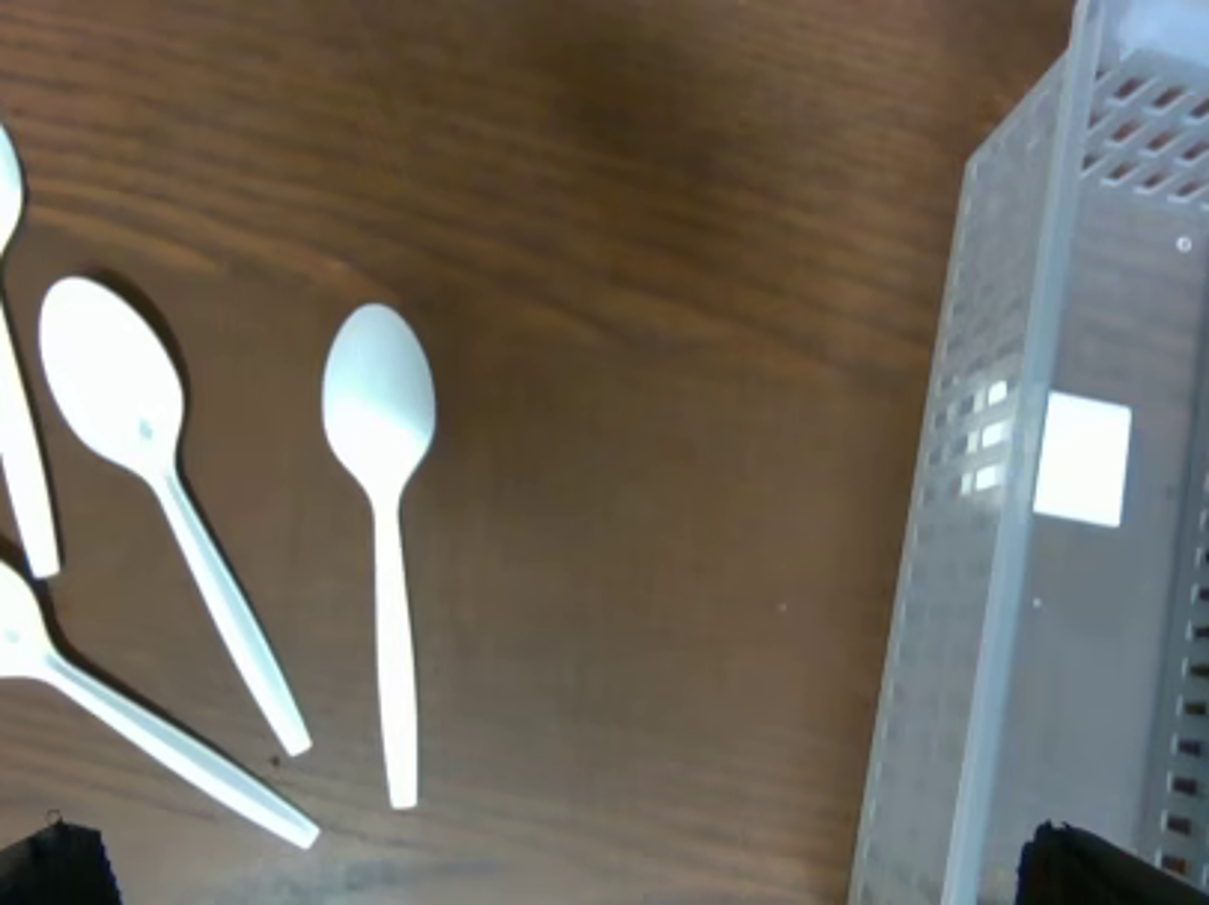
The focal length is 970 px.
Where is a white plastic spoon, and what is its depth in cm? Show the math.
Pixel: (102, 352)
Opposite edges: (57, 283), (290, 691)
Span in the image = sqrt((290 - 57)**2 + (691 - 283)**2) = 470 px
Real span ~ 15.4 cm
Depth = focal length * real span / span in the image = 970 * 15.4 / 470 = 31.8 cm
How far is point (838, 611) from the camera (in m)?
0.340
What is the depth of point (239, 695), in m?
0.317
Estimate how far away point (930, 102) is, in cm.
36.0
